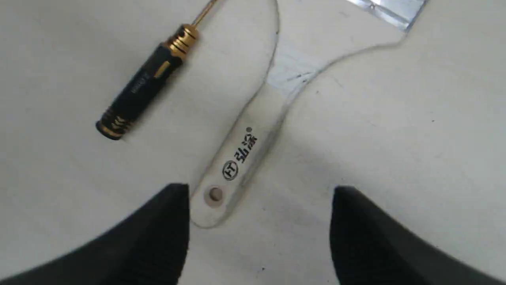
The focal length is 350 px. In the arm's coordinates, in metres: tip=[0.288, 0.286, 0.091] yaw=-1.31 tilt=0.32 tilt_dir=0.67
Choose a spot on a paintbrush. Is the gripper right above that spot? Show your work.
Paintbrush: pixel (241, 154)
Where the gripper would land: (279, 162)
Offset right in the picture ≈ -0.025 m
Offset up in the picture ≈ 0.005 m
Picture right, in the arm's axes = (cos(yaw), sin(yaw)) = (cos(-1.31), sin(-1.31)) = (0.258, -0.966)
Picture up, in the arm's axes = (-sin(yaw), cos(yaw)) = (0.966, 0.258)
Move = offset right × picture right + offset up × picture up = -0.025 × (0.258, -0.966) + 0.005 × (0.966, 0.258) = (-0.002, 0.025) m
New position = tip + move = (0.288, 0.286) + (-0.002, 0.025) = (0.286, 0.311) m
Distance to move = √((-0.002)² + 0.025²) = 0.025 m
Lined up (within 0.02 m)? 0.025 ≥ 0.02, so no
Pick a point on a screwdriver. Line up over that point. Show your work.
Screwdriver: pixel (138, 87)
Where the gripper would land: (279, 162)
Offset right in the picture ≈ -0.090 m
Offset up in the picture ≈ 0.046 m
Picture right, in the arm's axes = (cos(yaw), sin(yaw)) = (cos(-1.31), sin(-1.31)) = (0.258, -0.966)
Picture up, in the arm's axes = (-sin(yaw), cos(yaw)) = (0.966, 0.258)
Move = offset right × picture right + offset up × picture up = -0.090 × (0.258, -0.966) + 0.046 × (0.966, 0.258) = (0.021, 0.099) m
New position = tip + move = (0.288, 0.286) + (0.021, 0.099) = (0.309, 0.385) m
Distance to move = √(0.021² + 0.099²) = 0.101 m
Lined up before the move (within 0.02 m)? 0.101 ≥ 0.02, so no
